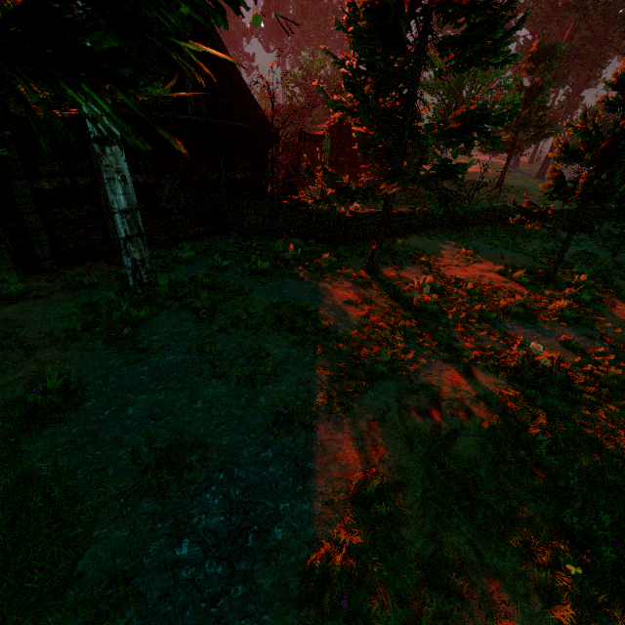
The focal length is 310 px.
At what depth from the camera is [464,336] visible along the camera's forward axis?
23.7ft

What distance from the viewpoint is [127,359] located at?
204 inches

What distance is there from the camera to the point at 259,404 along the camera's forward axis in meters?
4.69

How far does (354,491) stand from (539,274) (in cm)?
1124

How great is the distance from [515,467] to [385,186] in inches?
236

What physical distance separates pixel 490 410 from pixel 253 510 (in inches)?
168

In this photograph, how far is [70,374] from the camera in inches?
191

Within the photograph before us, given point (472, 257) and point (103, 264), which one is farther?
point (472, 257)

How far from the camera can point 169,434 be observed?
4059 millimetres

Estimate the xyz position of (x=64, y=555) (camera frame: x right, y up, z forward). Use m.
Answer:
(-2.27, -2.22, 2.86)

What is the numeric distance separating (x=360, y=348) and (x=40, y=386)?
511cm

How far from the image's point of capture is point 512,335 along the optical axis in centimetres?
738

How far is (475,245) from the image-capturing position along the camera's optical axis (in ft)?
43.3

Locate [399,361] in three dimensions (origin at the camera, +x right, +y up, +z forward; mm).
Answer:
(1711, -965, 6117)

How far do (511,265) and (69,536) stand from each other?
1390 cm

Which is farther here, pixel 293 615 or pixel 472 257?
pixel 472 257

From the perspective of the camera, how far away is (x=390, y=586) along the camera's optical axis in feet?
10.3

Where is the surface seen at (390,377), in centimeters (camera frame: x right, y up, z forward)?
(142, -118, 570)

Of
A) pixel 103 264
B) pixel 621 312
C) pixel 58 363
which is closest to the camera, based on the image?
pixel 58 363

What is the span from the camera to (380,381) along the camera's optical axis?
5.42 meters

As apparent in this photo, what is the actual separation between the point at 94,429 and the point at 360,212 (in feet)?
34.7

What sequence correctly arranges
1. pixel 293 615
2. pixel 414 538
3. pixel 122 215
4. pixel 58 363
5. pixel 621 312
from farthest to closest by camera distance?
pixel 621 312 > pixel 122 215 > pixel 58 363 > pixel 414 538 > pixel 293 615

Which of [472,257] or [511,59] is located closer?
[511,59]
